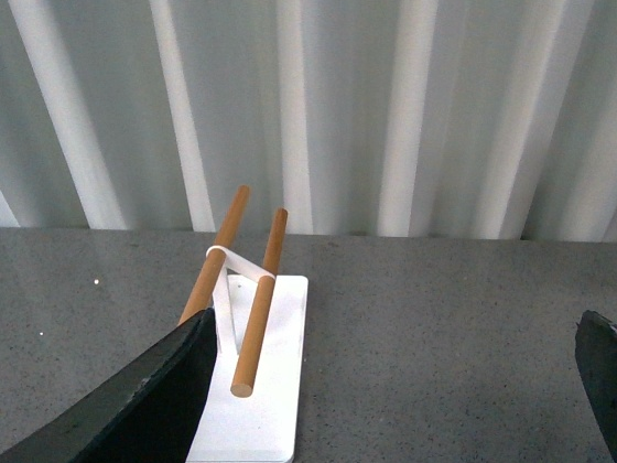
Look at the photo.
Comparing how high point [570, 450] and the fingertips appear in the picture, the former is lower.
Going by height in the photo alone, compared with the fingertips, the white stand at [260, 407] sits lower.
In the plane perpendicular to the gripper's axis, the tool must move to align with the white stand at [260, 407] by 0.092 m to the left and 0.266 m down.
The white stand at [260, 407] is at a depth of 0.400 m.
